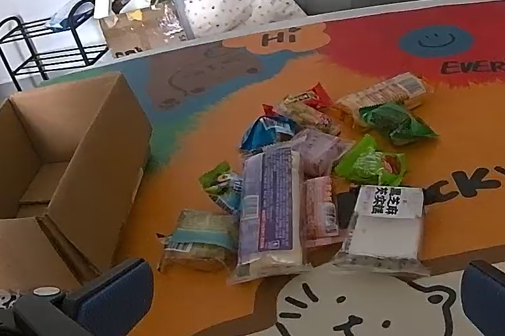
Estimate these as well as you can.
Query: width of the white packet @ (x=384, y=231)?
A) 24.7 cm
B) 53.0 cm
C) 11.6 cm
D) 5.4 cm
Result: D) 5.4 cm
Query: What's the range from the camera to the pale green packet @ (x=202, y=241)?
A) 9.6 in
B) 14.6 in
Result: B) 14.6 in
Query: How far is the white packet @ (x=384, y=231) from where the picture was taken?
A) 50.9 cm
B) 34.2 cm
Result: B) 34.2 cm
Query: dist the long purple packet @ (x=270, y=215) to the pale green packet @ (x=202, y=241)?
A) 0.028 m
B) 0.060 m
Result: B) 0.060 m
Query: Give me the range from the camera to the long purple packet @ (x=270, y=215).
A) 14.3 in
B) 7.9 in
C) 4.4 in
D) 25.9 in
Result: A) 14.3 in
